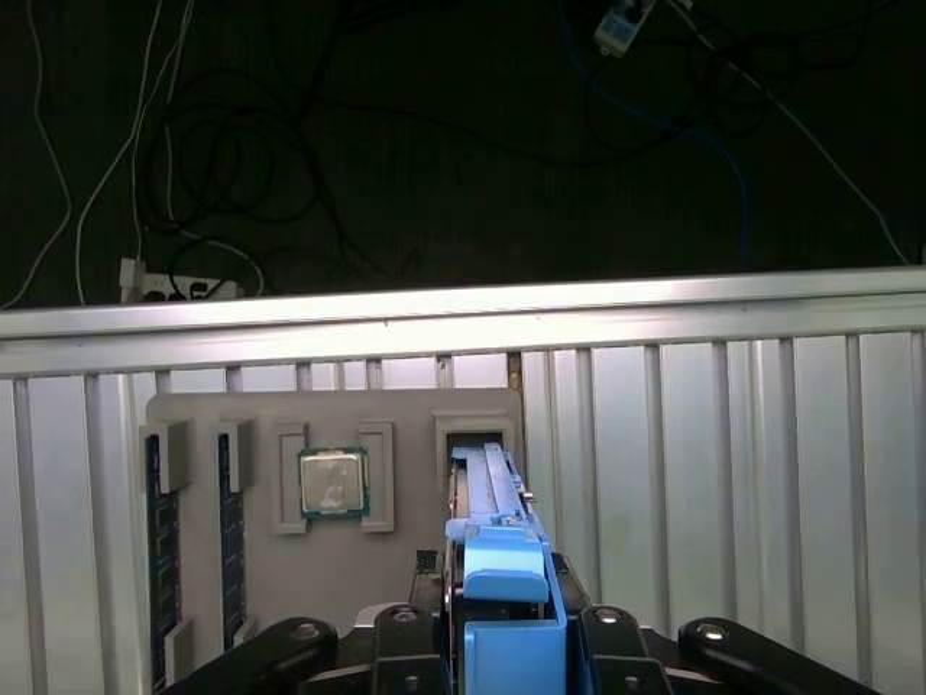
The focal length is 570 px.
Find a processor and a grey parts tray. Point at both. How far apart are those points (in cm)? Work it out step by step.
Processor: pixel (332, 482), depth ≈ 30.5 cm
Grey parts tray: pixel (392, 579), depth ≈ 31.9 cm
Offset across the image ≈ 6.5 cm
Depth offset = 31.9 - 30.5 = 1.4 cm
Straight-line distance = √(offset across the image² + depth offset²) = √(6.5² + 1.4²) = 6.6 cm
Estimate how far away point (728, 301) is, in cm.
33.1
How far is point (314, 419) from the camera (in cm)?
31.5
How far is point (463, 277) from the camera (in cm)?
115.4
